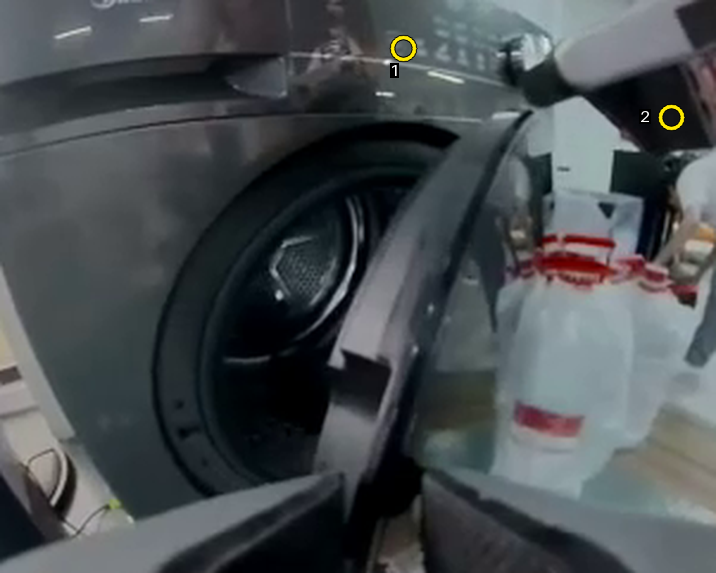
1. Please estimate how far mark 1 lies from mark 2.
0.200 meters
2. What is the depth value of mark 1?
0.258 meters
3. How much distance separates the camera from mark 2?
0.144 meters
